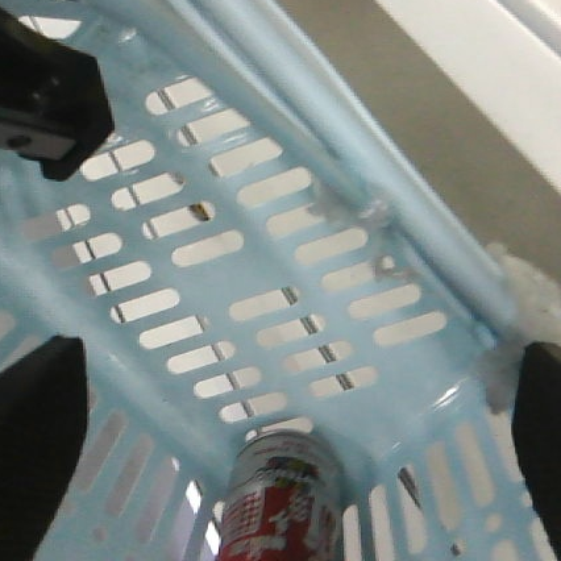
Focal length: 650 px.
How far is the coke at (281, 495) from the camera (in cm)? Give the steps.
True span ≈ 5.5 cm
Edges: (227, 495), (343, 495)
Span in pixels = 343 − 227 = 116 px
Depth = focal length × true span ÷ span in pixels = 650 × 5.5 ÷ 116 = 30.8 cm
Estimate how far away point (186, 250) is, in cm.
30.6
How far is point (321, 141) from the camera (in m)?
0.117
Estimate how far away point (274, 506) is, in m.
0.294
